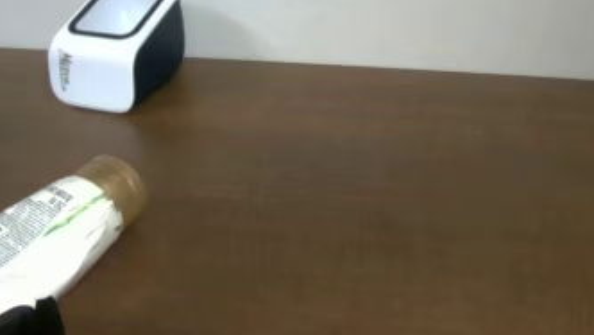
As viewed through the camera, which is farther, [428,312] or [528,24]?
[528,24]

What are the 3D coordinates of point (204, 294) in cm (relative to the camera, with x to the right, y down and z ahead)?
(-5.2, 7.3, 34.6)

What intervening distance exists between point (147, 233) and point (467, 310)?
20.9 centimetres

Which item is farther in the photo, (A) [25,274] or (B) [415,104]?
(B) [415,104]

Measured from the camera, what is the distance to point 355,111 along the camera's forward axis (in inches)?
21.02

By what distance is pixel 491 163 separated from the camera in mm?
454

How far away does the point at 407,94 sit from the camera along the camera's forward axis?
561mm

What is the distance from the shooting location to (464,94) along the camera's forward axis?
559 mm

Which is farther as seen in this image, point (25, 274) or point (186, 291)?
point (186, 291)

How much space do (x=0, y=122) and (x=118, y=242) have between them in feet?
0.727

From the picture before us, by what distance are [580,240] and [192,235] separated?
25.5cm

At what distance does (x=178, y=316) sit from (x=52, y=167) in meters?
0.200

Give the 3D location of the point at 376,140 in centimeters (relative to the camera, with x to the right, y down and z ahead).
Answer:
(6.8, -2.3, 48.8)

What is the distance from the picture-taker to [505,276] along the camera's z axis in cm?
34.8

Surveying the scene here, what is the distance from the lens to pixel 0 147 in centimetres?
49.2

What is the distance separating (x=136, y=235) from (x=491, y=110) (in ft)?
1.086

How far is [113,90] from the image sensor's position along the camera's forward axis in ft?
1.725

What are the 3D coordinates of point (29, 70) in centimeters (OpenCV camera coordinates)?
(-28.2, -10.3, 62.8)

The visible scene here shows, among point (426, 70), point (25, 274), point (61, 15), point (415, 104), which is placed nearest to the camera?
point (25, 274)

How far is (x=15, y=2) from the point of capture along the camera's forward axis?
0.653 meters

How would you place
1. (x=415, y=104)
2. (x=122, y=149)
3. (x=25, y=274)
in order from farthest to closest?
(x=415, y=104)
(x=122, y=149)
(x=25, y=274)

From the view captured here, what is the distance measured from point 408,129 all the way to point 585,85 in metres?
0.218

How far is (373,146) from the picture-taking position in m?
0.480
